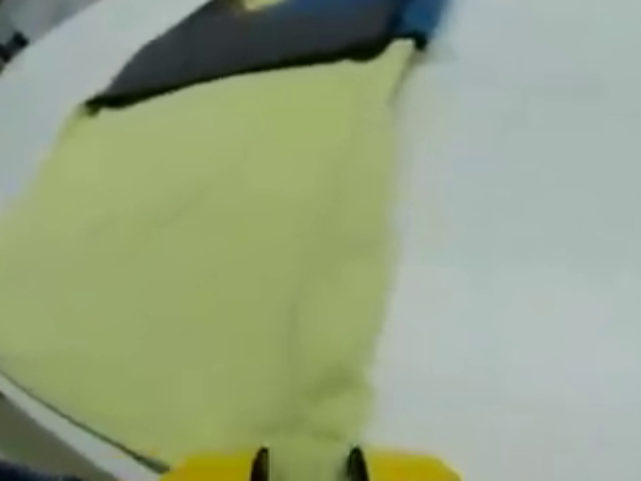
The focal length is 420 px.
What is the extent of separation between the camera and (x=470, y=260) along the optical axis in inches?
5.67

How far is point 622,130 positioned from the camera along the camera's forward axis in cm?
15.4

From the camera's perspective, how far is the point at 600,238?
0.426 feet

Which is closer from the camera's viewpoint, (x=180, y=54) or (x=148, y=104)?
(x=148, y=104)

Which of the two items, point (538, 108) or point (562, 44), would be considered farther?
point (562, 44)

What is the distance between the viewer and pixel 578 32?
20.9cm

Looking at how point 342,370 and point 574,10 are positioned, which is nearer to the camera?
point 342,370

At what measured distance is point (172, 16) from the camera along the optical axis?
1.713ft

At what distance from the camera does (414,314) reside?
13.9cm

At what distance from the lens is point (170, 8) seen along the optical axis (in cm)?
57.0

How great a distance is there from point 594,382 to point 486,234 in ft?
0.218

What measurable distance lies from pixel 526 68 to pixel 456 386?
0.177 m

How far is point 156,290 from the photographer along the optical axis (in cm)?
18.6

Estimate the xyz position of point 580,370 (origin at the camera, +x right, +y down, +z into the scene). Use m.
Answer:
(0.079, 0.038, 0.107)

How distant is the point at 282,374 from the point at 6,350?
7.53 inches

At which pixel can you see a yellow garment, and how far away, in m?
(218, 244), 0.190 m

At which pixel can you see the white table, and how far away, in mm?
[638,184], 136 mm

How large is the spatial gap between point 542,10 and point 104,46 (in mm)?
644

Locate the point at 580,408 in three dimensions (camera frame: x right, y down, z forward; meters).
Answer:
(0.077, 0.048, 0.100)
